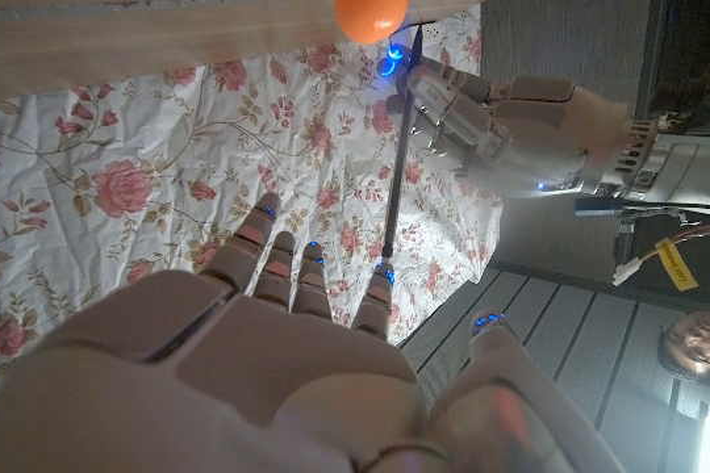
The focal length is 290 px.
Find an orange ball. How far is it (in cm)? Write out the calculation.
Location: (370, 19)
Endpoints: (338, 22), (401, 22)
Size in pixels = 401 - 338 = 63 px
Real size ≈ 6.5 cm
Depth = focal length * real size / size in pixels = 290 * 6.5 / 63 = 29.9 cm
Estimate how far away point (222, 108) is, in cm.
54.9
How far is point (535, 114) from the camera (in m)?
0.230
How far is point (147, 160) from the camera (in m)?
0.495
